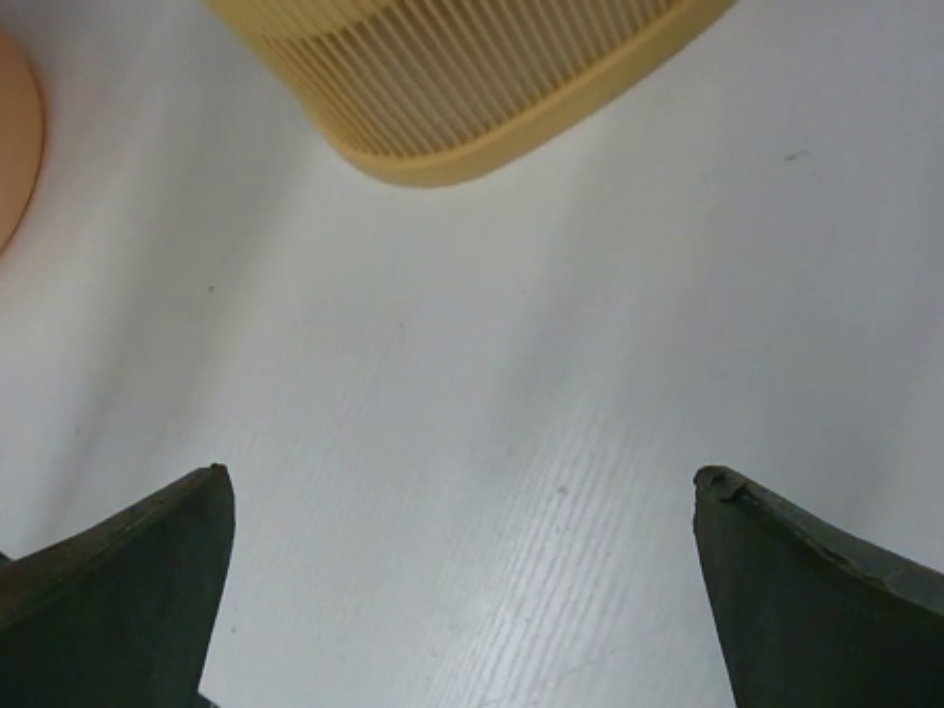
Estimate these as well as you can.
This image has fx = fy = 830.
1. What's the along-axis gap between the gripper tips and the yellow bin at pixel column 445, row 24? [cm] Digits only.
20.7
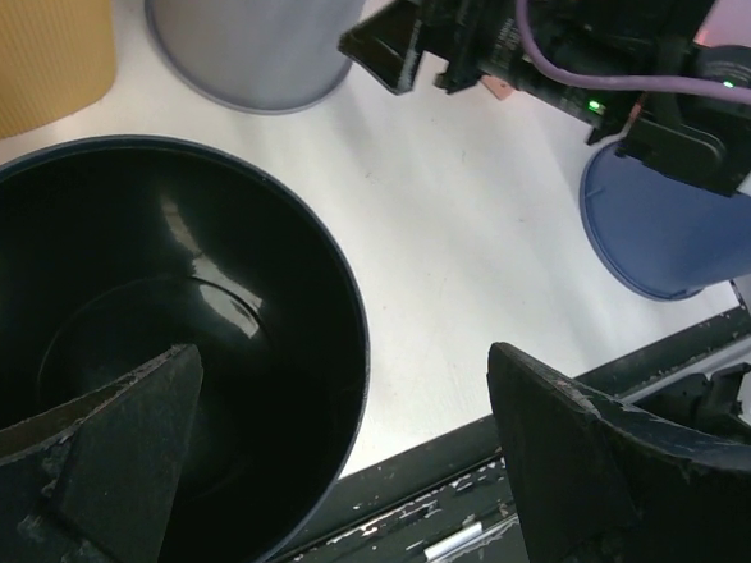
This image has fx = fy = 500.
2. What's the along-axis gap between the gripper tips and the yellow bin at pixel column 24, row 56? [cm] Digits only.
31.6
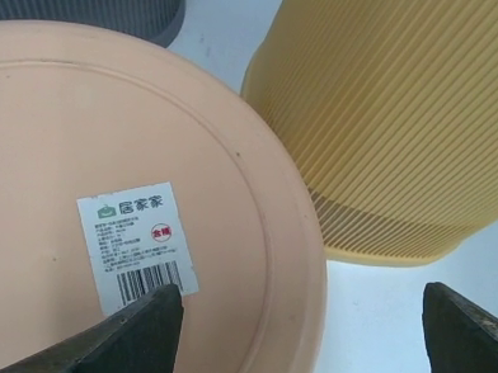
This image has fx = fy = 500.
3. What's the along-axis gap between the gripper tips and the yellow bin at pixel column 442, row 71? [cm] Digits only.
12.5
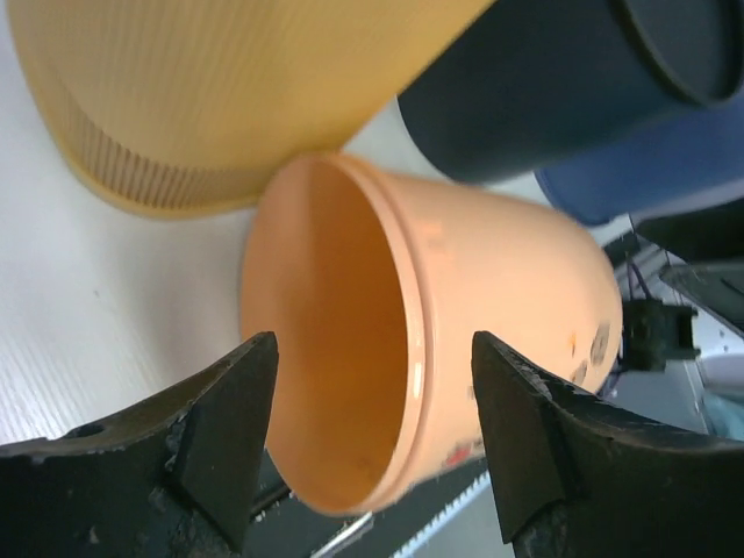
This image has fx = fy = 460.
4. What's the along-axis gap between the gripper tips and the yellow bin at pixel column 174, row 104? [cm] Digits only.
15.3
